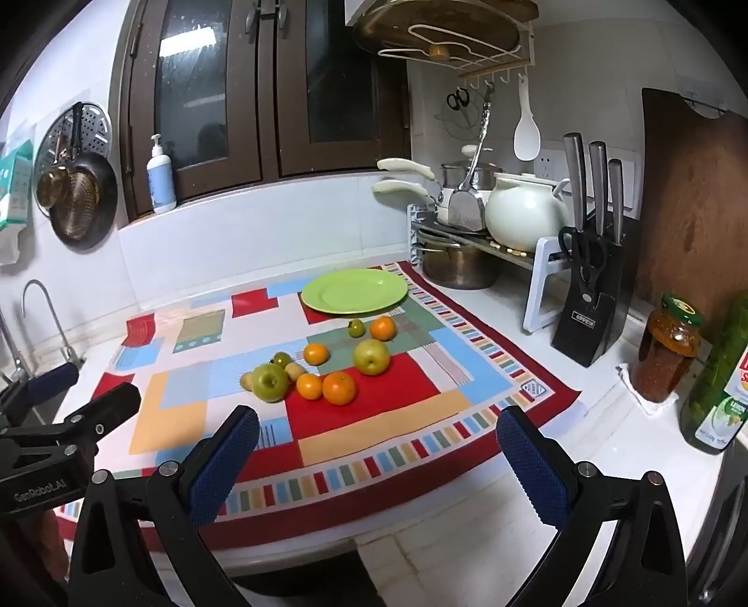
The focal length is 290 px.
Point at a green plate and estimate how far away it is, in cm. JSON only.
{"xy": [346, 292], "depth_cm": 62.1}
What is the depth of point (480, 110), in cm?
51.1
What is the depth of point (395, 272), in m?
0.70
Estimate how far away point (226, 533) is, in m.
0.18
